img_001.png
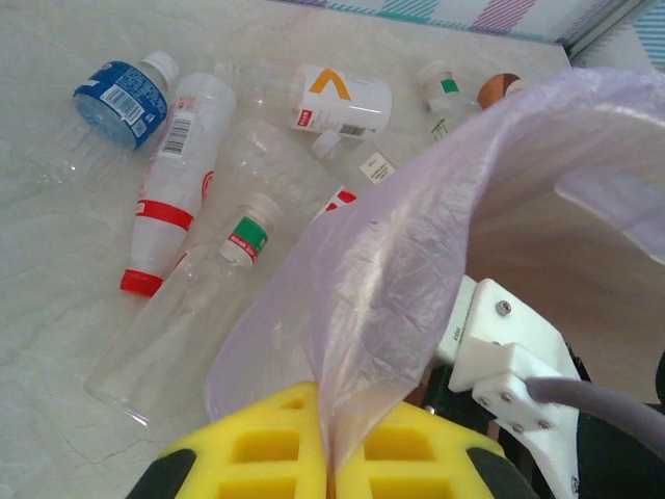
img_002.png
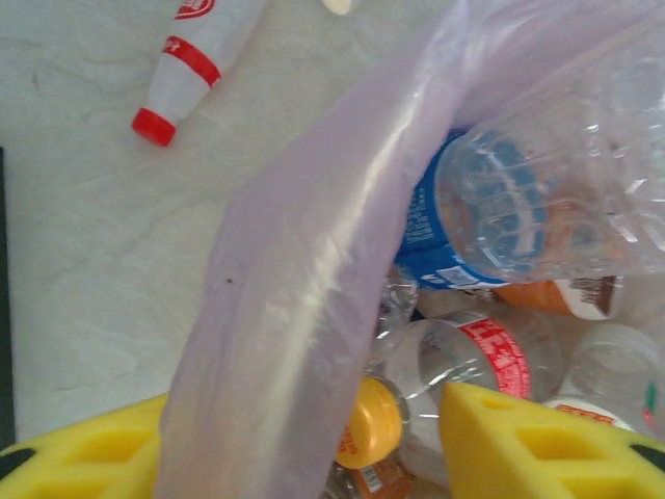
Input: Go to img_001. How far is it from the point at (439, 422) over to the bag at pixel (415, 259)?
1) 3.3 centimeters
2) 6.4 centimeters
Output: 1
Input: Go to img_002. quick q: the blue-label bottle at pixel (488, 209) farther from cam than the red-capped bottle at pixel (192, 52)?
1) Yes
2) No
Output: 2
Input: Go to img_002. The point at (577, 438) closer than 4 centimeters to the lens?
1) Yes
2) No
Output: 2
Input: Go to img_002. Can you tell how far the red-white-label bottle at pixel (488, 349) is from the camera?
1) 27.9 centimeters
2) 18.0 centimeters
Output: 2
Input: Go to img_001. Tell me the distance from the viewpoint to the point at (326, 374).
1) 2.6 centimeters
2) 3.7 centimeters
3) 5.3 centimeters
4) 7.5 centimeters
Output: 4
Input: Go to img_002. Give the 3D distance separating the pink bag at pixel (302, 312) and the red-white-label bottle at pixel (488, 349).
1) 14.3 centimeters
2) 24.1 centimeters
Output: 1
